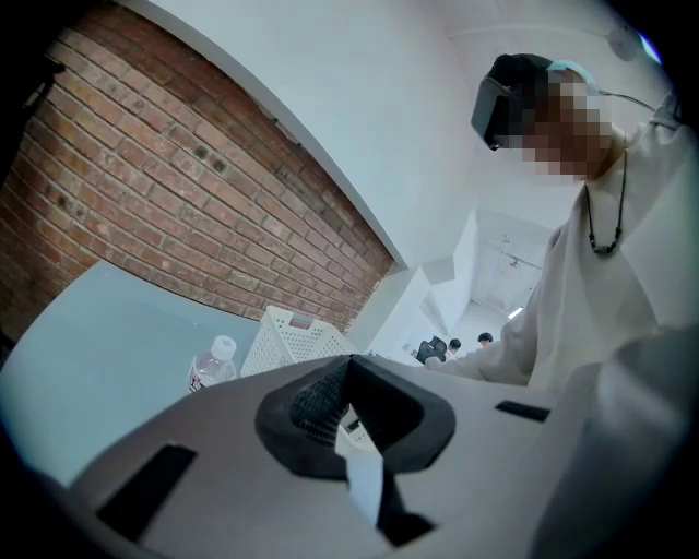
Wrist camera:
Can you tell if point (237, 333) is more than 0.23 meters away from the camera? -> yes
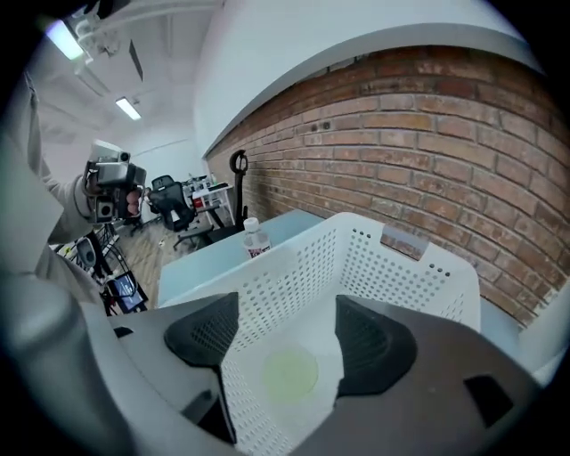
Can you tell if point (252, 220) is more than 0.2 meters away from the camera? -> yes
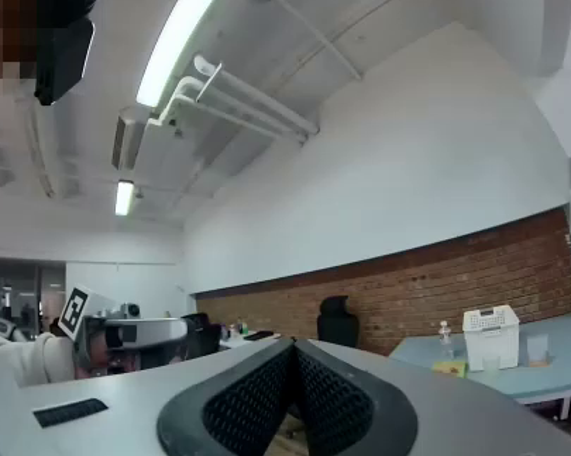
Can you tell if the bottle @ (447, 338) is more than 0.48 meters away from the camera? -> yes
